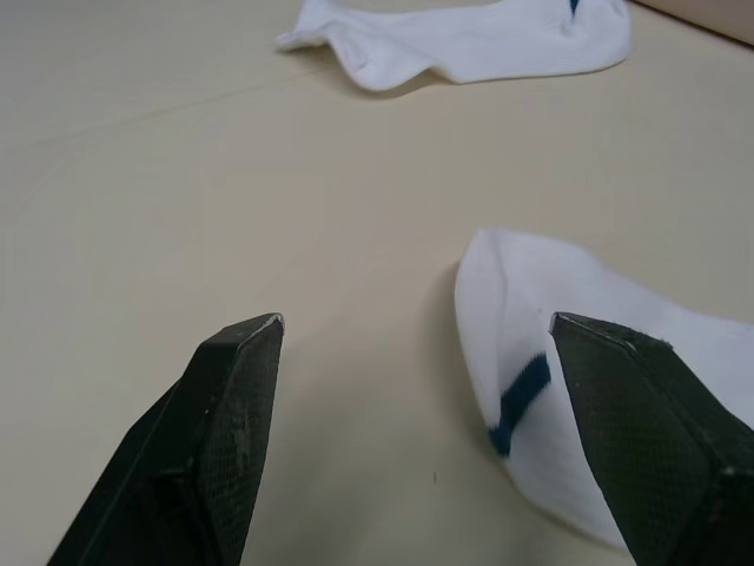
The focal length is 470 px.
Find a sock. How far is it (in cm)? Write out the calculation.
Location: (509, 38)
Edges: (278, 45), (628, 45)
Size in the image = 628 - 278 = 350 px
Physical size ≈ 23.2 cm
Distance from the camera = focal length × physical size / size in the image = 470 × 23.2 / 350 = 31.2 cm
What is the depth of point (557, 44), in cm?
32.0
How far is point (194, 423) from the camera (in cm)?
6.0
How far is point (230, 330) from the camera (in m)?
0.086
